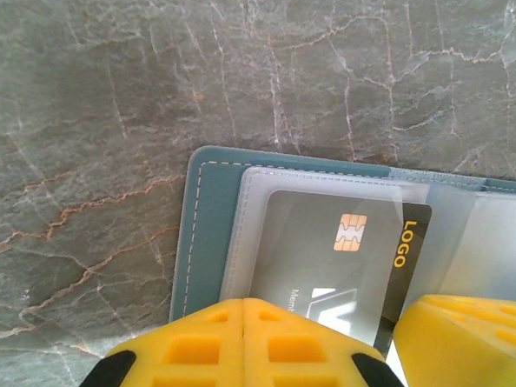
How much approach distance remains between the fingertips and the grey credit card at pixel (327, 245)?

1 centimeter

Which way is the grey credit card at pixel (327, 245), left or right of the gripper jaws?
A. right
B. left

A. right

